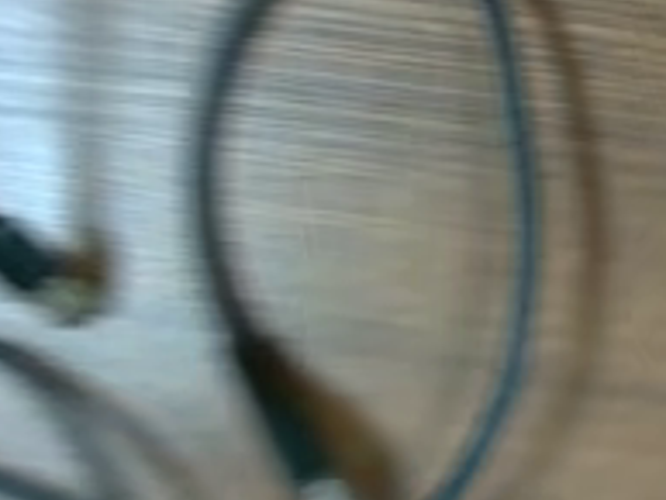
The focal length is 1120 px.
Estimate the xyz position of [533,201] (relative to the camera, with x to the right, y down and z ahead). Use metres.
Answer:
(0.049, -0.012, 0.271)

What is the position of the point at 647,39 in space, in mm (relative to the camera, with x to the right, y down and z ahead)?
(75, -51, 264)

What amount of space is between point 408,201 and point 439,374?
43 millimetres

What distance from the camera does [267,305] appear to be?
0.29 metres

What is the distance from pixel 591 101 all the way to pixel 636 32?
20 mm

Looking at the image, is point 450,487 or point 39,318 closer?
point 450,487

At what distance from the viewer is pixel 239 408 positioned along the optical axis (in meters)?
0.29

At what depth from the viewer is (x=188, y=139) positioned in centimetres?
30.2

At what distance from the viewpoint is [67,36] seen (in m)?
0.32

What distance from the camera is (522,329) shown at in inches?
10.57

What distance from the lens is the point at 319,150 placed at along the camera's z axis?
0.29 metres

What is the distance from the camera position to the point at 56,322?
1.018 ft

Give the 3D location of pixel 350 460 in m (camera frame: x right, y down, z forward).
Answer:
(0.005, 0.052, 0.281)

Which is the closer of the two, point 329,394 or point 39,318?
point 329,394

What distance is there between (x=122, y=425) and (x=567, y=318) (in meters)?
0.12

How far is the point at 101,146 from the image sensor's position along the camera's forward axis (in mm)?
309

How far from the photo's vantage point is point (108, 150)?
12.16 inches

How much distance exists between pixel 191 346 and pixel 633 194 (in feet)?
0.38

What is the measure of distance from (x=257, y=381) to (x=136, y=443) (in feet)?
0.12

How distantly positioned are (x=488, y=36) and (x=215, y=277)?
0.09m
